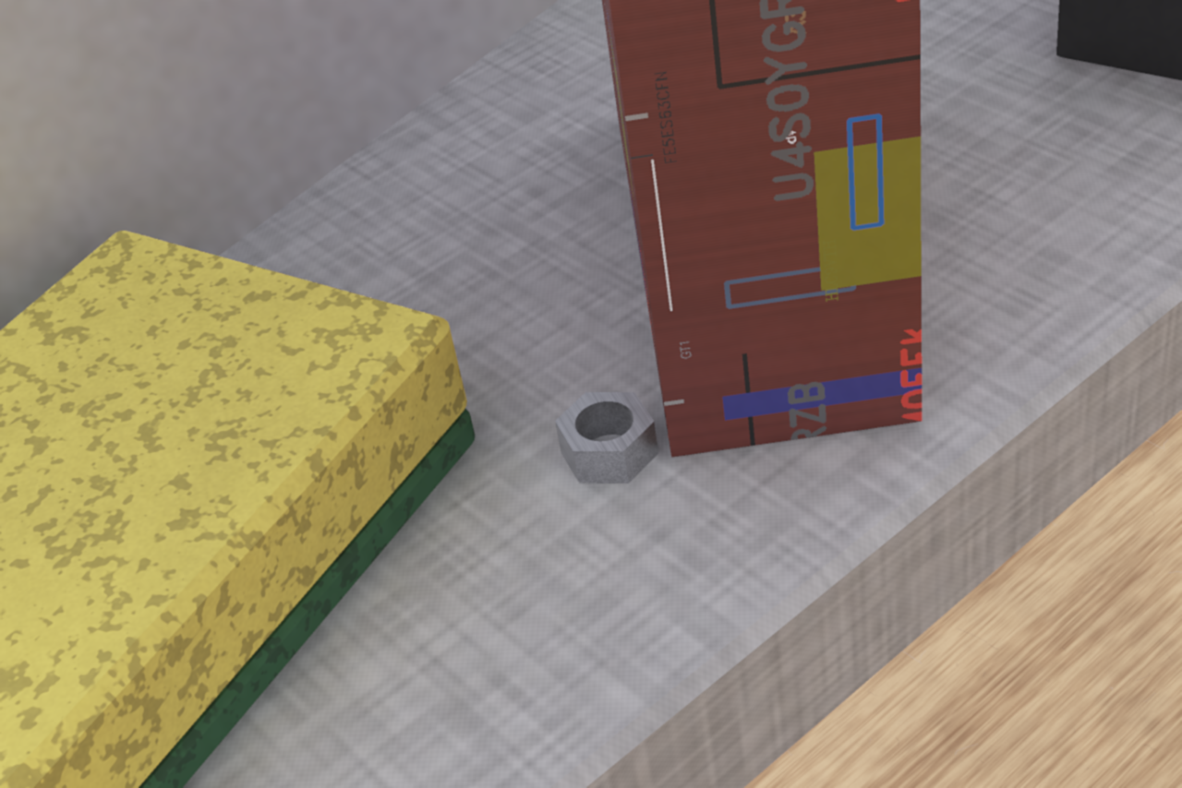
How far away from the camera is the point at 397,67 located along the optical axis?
332mm

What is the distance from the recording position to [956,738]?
1.303 meters

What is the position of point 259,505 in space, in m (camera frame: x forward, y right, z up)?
(0.223, -0.043, -0.014)

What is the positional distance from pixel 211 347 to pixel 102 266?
0.104 ft

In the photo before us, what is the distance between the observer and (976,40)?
332 mm

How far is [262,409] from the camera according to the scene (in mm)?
238

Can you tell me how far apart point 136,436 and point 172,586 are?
0.101 ft

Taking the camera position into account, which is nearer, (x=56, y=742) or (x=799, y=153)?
(x=56, y=742)

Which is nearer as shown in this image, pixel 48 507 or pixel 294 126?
pixel 48 507

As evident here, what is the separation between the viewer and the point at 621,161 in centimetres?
31.6

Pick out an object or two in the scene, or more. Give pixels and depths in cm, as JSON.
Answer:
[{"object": "nut", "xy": [601, 422], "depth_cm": 25.9}]

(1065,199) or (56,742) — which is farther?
(1065,199)

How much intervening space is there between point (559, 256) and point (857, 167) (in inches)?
3.30

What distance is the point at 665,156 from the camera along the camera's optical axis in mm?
220

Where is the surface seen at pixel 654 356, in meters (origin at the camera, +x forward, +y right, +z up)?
(0.274, 0.010, 0.006)

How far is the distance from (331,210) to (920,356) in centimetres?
12.2

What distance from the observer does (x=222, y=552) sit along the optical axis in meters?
0.218

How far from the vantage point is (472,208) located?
0.311 metres
